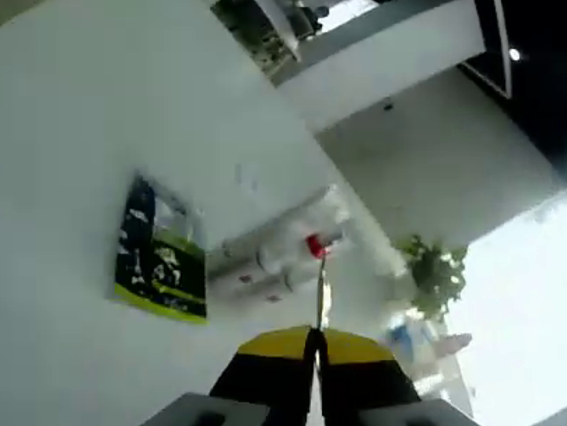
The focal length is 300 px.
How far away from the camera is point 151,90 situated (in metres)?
0.42

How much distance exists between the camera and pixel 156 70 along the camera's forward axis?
44.5 centimetres

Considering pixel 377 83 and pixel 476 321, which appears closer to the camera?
pixel 476 321

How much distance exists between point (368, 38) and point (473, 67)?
4.562 ft

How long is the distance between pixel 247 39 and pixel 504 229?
3.19 m

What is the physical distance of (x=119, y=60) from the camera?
0.36 meters

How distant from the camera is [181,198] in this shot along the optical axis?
0.40 meters

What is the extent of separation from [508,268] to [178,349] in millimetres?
2625

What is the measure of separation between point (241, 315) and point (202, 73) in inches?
20.71

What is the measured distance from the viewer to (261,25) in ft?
8.77

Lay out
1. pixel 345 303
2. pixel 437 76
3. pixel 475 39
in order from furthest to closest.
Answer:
pixel 437 76 > pixel 475 39 > pixel 345 303

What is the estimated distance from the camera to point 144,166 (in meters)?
0.35

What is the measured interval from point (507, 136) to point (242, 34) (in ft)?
10.00

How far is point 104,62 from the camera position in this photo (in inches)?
12.91

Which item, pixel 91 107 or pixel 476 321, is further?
pixel 476 321

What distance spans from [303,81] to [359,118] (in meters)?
1.20

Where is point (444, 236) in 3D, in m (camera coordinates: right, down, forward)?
(1.434, 0.227, 2.382)

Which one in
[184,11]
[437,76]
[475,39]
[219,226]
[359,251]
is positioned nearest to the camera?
[219,226]

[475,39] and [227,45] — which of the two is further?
[475,39]

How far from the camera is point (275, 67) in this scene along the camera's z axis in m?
2.62

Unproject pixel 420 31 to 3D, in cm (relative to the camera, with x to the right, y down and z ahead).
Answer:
(122.3, -166.6, 213.7)

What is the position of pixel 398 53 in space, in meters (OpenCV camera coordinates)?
(1.042, -1.480, 2.326)

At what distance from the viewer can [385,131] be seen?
320.1cm
